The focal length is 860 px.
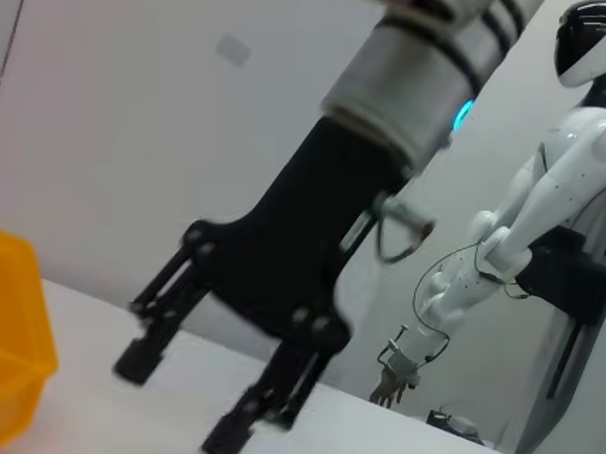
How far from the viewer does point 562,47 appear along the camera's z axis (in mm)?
2038

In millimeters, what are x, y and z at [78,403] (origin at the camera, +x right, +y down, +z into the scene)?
(-153, 121, 598)

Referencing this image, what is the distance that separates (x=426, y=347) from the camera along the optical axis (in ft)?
6.791

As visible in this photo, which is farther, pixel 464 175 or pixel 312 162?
pixel 464 175

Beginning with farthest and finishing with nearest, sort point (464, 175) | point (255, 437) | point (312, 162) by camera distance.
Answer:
point (464, 175) → point (255, 437) → point (312, 162)

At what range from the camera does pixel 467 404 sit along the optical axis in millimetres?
2379

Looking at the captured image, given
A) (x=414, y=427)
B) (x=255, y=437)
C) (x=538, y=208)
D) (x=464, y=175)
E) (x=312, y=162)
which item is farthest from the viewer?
(x=464, y=175)

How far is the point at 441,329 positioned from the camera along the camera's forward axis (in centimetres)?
202.8

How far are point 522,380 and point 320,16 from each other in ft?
5.880

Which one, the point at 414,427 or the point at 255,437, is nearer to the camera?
the point at 255,437

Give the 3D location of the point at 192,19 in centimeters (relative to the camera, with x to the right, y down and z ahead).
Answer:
(-10.2, -19.4, 81.6)

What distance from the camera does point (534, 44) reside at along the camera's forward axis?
7.357 ft

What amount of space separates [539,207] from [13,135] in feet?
4.389

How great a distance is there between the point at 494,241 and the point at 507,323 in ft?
1.478

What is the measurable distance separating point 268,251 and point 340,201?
4.2 centimetres

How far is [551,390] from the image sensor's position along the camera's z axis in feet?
6.725

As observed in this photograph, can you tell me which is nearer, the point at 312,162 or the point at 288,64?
the point at 312,162

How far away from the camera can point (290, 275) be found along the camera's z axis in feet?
1.345

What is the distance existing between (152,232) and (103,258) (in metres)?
0.056

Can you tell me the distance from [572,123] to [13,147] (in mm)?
1472

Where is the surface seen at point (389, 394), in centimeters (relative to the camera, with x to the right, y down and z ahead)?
(21.4, 41.8, 214.6)

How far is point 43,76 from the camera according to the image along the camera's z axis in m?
0.832

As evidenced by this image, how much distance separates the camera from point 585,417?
78.39 inches
